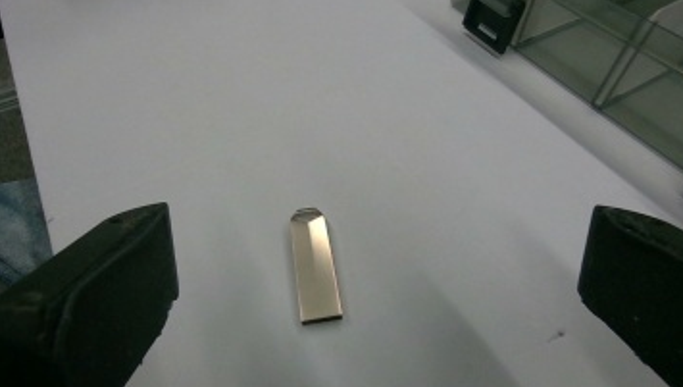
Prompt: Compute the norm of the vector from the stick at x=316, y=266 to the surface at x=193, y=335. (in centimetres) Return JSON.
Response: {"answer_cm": 4.1}

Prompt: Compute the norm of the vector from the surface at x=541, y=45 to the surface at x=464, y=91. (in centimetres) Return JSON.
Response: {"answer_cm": 3.9}

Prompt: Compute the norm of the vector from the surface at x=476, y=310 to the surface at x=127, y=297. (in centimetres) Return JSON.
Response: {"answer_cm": 9.6}

